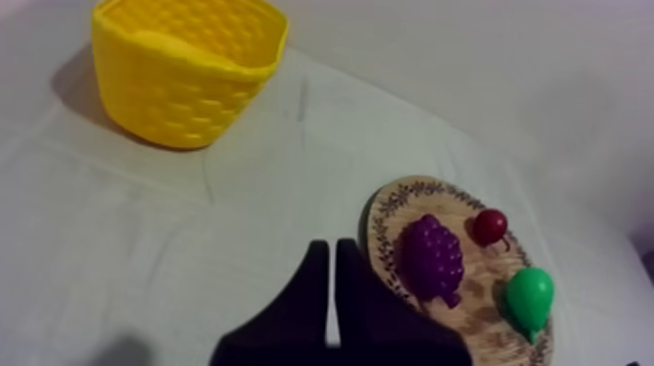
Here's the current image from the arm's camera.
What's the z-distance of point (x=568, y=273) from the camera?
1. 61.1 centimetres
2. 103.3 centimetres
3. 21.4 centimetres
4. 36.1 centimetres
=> 1. 61.1 centimetres
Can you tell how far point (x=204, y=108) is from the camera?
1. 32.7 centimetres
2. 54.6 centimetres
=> 1. 32.7 centimetres
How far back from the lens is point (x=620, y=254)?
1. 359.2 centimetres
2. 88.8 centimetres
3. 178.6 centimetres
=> 2. 88.8 centimetres
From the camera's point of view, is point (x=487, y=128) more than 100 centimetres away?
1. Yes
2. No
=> 2. No
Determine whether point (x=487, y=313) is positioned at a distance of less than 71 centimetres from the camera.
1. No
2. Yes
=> 2. Yes
